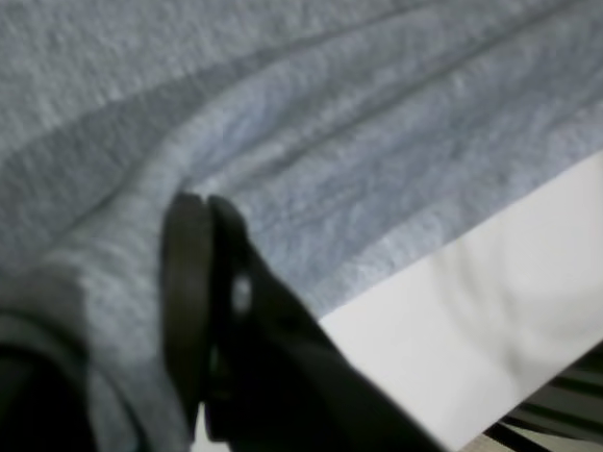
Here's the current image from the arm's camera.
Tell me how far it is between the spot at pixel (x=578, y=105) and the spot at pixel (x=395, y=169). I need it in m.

Straight line: 0.117 m.

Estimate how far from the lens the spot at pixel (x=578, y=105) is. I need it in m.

The spot at pixel (x=578, y=105) sits about 0.306 m away.

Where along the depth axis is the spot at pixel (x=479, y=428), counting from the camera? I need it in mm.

I'd say 277 mm.

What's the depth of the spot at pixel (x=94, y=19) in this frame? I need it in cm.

Depth: 18.5 cm.

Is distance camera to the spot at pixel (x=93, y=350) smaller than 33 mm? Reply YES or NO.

NO.

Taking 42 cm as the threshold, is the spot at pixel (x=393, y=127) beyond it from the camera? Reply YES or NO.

NO.

